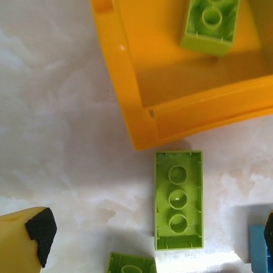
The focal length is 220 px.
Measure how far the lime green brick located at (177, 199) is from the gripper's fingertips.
I estimate 5.6 centimeters.
